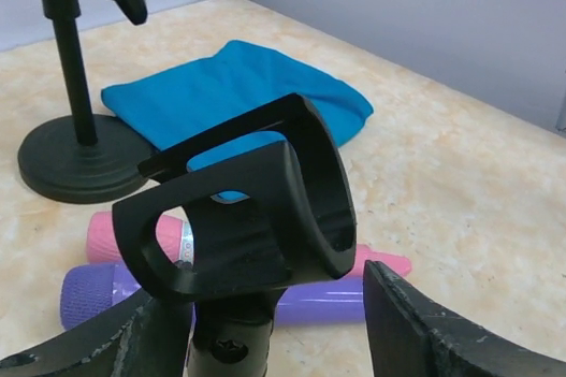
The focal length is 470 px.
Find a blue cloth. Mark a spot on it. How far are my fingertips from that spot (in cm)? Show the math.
Where the fingertips would meet: at (278, 275), depth ≈ 14.9 cm
Blue cloth: at (180, 101), depth ≈ 46.7 cm
Ahead = object depth - fingertip depth = 46.7 - 14.9 = 31.8 cm
Right of the fingertips ≈ -9.8 cm
Down from the fingertips ≈ -13.3 cm
Straight-line distance = √(ahead² + right² + down²) = √(31.8² + (-9.8)² + (-13.3)²) = 35.8 cm
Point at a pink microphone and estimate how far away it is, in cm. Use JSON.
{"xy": [174, 230], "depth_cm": 31.5}
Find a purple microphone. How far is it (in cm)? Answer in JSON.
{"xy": [98, 285], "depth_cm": 26.6}
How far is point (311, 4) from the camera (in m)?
0.797
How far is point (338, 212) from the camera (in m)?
0.108
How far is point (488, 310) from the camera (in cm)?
36.6
